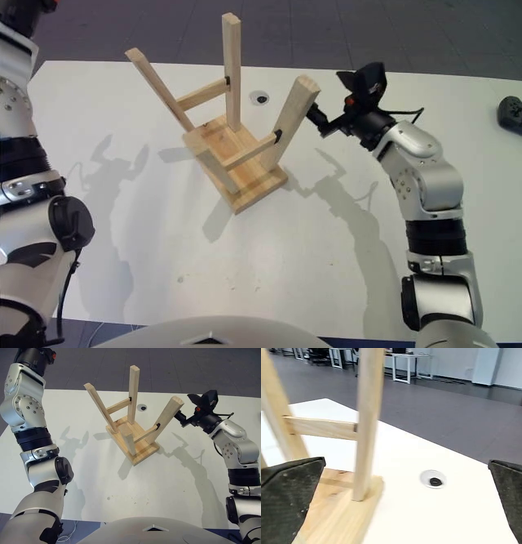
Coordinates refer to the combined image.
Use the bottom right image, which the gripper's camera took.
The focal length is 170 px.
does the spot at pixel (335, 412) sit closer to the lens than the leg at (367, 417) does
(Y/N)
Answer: N
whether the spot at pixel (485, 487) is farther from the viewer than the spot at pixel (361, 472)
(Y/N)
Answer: Y
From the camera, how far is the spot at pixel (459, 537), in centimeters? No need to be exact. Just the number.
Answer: 24
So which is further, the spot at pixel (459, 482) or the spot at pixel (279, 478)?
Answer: spot at pixel (459, 482)
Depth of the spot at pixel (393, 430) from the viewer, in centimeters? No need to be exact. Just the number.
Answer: 55
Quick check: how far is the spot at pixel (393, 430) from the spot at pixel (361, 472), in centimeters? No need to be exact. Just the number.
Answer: 30
